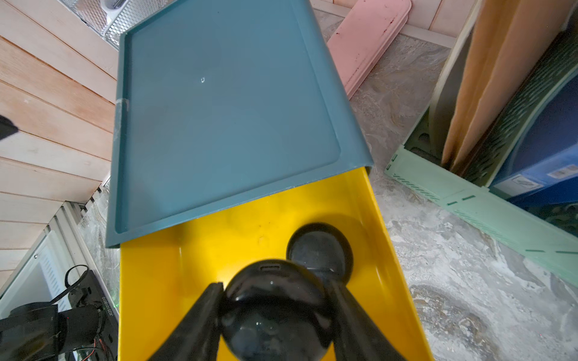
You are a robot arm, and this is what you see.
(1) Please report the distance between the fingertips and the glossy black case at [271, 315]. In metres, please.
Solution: 0.02 metres
